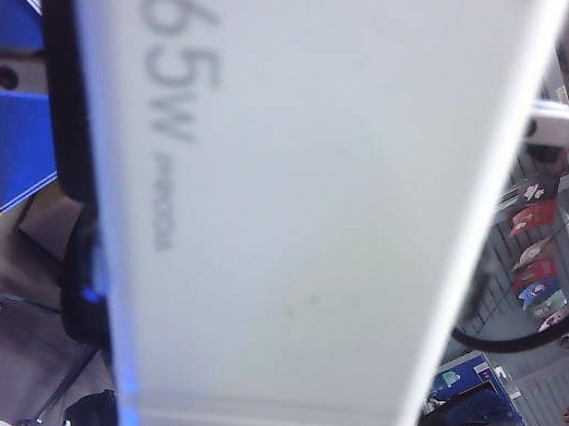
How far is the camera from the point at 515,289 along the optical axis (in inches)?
90.11

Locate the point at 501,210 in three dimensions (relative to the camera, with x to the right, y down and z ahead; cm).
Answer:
(90.6, -1.0, 207.3)

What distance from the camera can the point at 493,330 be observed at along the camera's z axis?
95.11 inches

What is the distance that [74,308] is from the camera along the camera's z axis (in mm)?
1226

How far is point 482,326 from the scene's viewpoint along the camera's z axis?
2.39 metres

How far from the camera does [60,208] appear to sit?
1.52 metres

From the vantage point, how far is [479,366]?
253.0cm

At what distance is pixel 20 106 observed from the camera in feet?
2.01

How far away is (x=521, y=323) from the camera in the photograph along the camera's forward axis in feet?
7.89

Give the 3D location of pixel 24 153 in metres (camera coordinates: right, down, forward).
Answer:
(-0.340, -0.078, 0.647)

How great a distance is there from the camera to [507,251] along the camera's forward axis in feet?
7.17
